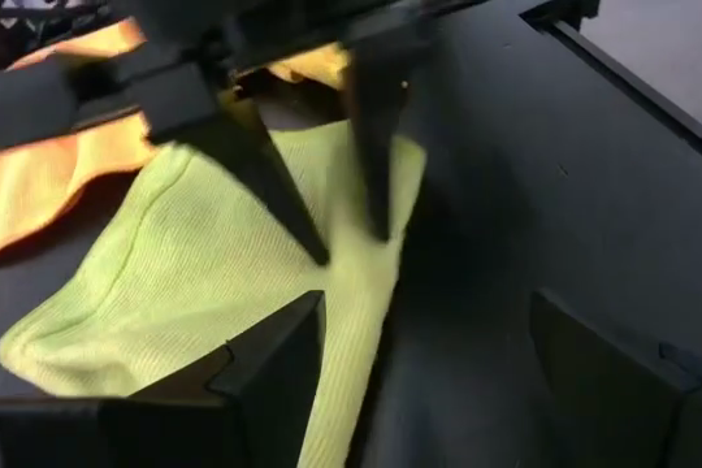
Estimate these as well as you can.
The lateral move that lines the hand up with the cloth located at (31, 177) is 230 mm left.
Projected onto the approach axis, the distance from the fingertips to the lime green towel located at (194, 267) comes to 80 mm.
The side of the gripper that the lime green towel is on is the left.
